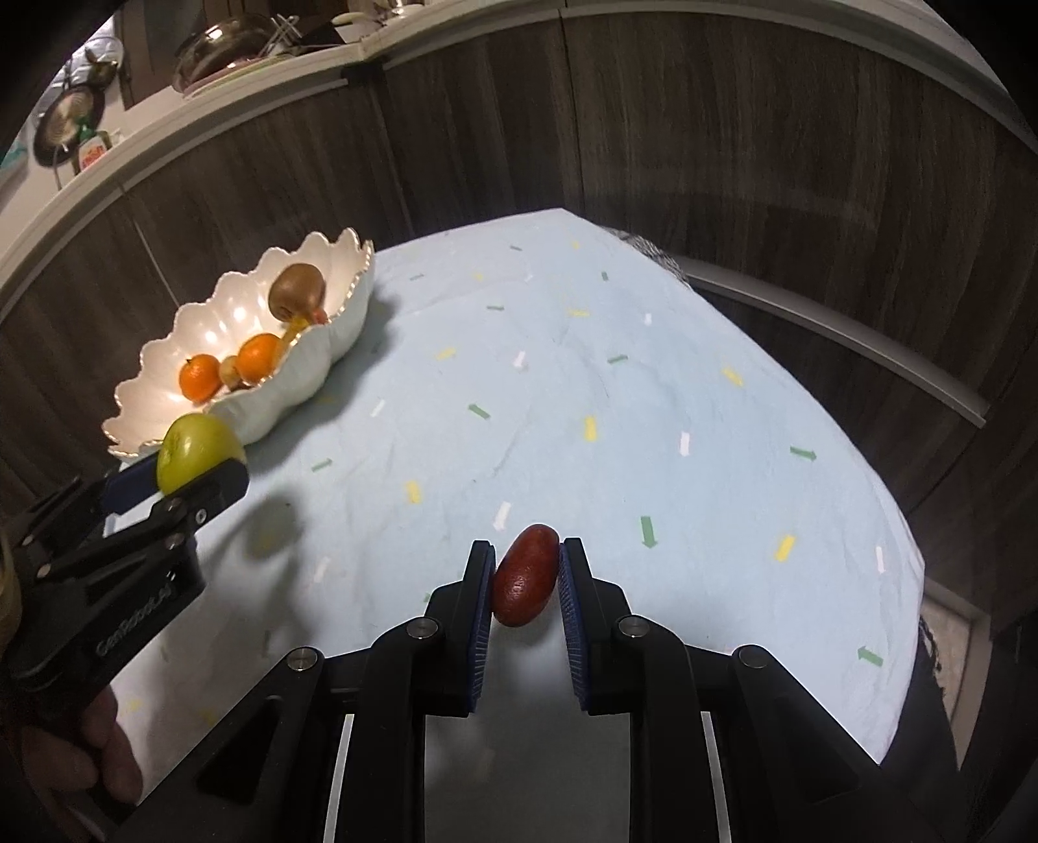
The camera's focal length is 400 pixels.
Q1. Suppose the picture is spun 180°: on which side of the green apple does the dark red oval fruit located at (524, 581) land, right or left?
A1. left

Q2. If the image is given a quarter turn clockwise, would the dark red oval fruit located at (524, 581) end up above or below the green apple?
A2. below

